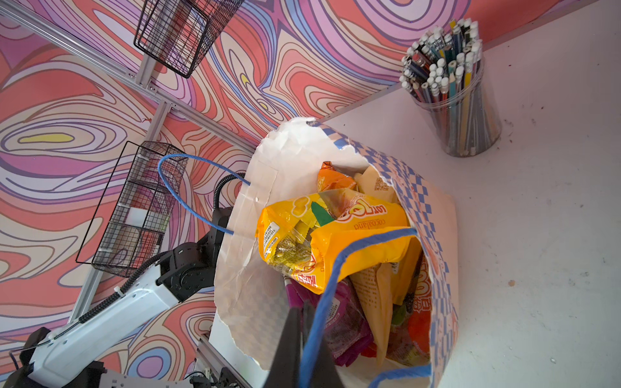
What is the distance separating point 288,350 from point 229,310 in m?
0.270

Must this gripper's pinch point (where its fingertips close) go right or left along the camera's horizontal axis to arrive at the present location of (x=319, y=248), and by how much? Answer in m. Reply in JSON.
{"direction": "right", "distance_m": 0.023}

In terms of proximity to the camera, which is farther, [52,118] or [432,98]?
[52,118]

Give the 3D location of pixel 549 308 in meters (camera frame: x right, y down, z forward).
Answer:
(0.294, 0.126, 0.254)

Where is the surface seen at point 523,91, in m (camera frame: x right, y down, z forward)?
(0.352, -0.150, 0.340)

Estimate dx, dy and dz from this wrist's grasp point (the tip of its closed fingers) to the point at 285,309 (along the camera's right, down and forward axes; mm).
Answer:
(-17, 111, 229)

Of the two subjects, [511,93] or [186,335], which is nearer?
[511,93]

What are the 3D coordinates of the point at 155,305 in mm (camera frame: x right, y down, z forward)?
(-227, 167, 347)

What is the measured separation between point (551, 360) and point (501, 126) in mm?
292

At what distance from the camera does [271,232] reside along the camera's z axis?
267 millimetres

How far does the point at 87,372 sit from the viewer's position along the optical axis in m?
0.354

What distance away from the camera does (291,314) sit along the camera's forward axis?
8.5cm

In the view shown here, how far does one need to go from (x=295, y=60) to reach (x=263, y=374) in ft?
2.441

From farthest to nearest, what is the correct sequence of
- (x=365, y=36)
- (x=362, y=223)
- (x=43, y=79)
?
1. (x=43, y=79)
2. (x=365, y=36)
3. (x=362, y=223)

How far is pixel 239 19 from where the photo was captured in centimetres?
49.9

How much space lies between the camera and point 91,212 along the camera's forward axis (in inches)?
25.26

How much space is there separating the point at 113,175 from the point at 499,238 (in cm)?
94.7

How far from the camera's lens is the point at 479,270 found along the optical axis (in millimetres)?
309

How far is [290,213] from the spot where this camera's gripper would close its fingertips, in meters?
0.178

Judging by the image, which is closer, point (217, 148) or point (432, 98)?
point (432, 98)

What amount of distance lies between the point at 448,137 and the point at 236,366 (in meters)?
0.733

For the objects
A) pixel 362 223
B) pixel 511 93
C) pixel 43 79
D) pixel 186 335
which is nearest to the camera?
pixel 362 223

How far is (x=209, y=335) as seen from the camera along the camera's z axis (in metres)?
0.828

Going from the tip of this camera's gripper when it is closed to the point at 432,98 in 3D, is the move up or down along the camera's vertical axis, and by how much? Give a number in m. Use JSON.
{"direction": "up", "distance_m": 0.164}

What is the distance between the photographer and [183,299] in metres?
0.363

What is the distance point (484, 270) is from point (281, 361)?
363 millimetres

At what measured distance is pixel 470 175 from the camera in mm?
354
